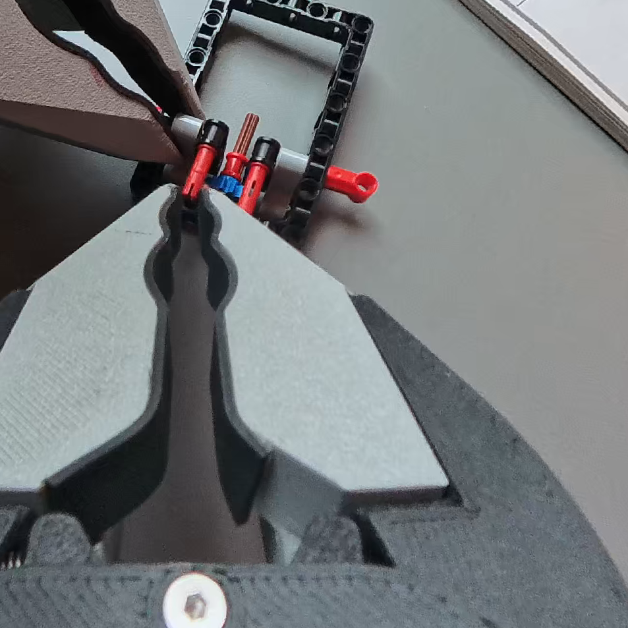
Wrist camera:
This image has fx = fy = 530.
How far from the camera would you say pixel 540,516 is? Round it.
3 inches
Range to pixel 201,155? Round it.
6 inches
Compute the norm of the vector from pixel 160,369 to pixel 2,476. Round it.
1 inch
How far do you reckon pixel 540,516 is from pixel 114,521? Round it.
2 inches
What is the distance between the camera and pixel 286,368? Round it.
3 inches
What's the z-distance of pixel 160,369 from the camera? Round it.
3 inches
I'd like the distance from the camera to pixel 282,485. Round it.
3 inches
